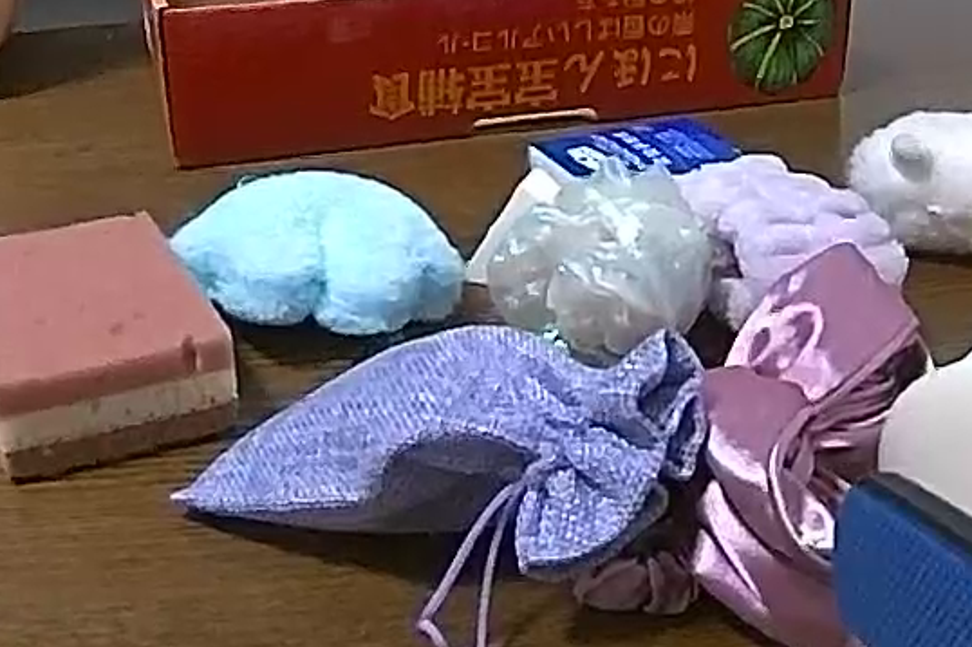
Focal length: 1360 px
Taking x to grow rightward, would the offset dx = x_centre - x_object for the blue plush be positive or negative? positive
Moving straight from the camera at a steady speed, which of the blue plush or the pink satin scrunchie would be reached later? the blue plush
A caption banner slides in from one edge of the photo. From which edge, top or bottom, must it come to cover the lilac drawstring pouch before the blue plush? bottom
If the blue plush were packed so it is in the same image column as the pink sponge, would that mean pushing it right? no
Sorting items by how far they are from the camera, closest first, does the pink satin scrunchie come after the blue plush? no
If a robot asked for the item further left, in the camera's view, chose wrongly, which did it take, the pink satin scrunchie or the pink sponge? the pink satin scrunchie
